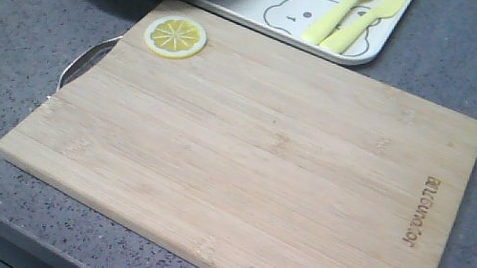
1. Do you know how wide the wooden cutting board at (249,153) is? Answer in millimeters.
~321 millimeters
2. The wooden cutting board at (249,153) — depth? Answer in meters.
~0.375 meters
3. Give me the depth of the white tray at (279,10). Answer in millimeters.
~502 millimeters
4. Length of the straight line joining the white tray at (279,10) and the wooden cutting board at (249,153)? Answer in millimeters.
~211 millimeters
